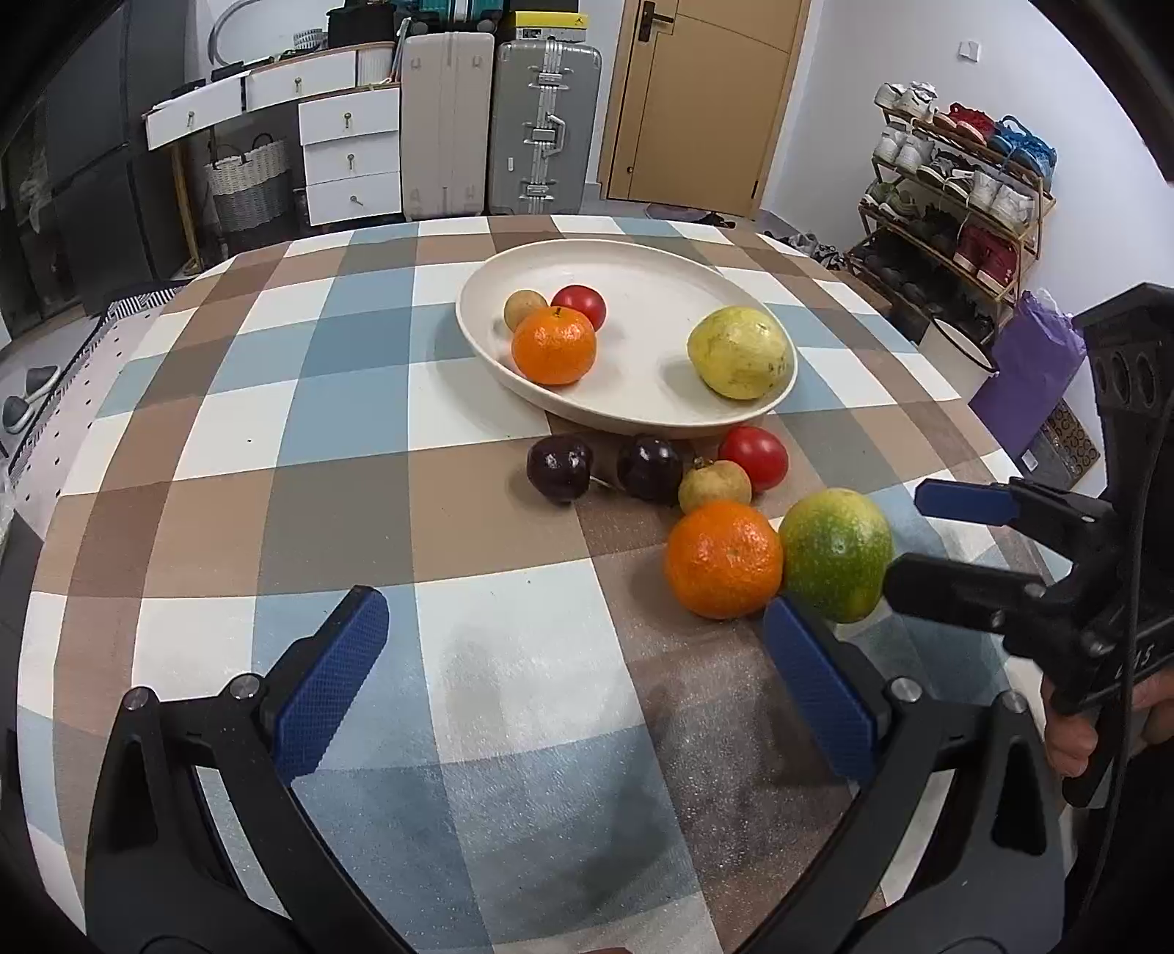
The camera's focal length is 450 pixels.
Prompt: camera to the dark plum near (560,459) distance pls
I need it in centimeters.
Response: about 21.6 cm

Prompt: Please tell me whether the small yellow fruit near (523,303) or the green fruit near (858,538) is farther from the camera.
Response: the small yellow fruit

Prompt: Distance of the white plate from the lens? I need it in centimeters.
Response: about 29.9 cm

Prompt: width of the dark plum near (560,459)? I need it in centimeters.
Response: about 3.1 cm

